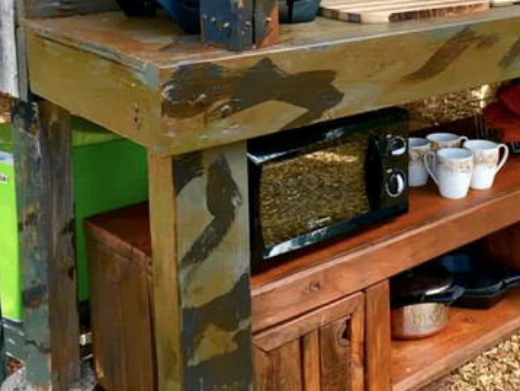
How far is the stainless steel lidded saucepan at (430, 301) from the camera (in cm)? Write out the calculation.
Edge pixels: (426, 263), (426, 337)
Physical span ≈ 25.1 cm
Apparent span = 337 − 263 = 74 px
Focal length ≈ 860 px
Depth = focal length × physical span ÷ apparent span = 860 × 25.1 ÷ 74 = 291.7 cm
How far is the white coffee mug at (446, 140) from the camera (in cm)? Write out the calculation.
Edge pixels: (428, 142), (466, 137)
Physical span ≈ 14.2 cm
Apparent span = √((466 − 428)² + (142 − 137)²) = 38 px
Depth = focal length × physical span ÷ apparent span = 860 × 14.2 ÷ 38 = 321.4 cm
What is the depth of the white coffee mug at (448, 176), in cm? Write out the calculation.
Edge pixels: (449, 147), (449, 199)
Physical span ≈ 17.3 cm
Apparent span = 199 − 147 = 52 px
Depth = focal length × physical span ÷ apparent span = 860 × 17.3 ÷ 52 = 286.1 cm
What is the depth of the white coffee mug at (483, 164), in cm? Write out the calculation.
Edge pixels: (484, 139), (484, 190)
Physical span ≈ 17.4 cm
Apparent span = 190 − 139 = 51 px
Depth = focal length × physical span ÷ apparent span = 860 × 17.4 ÷ 51 = 293.4 cm
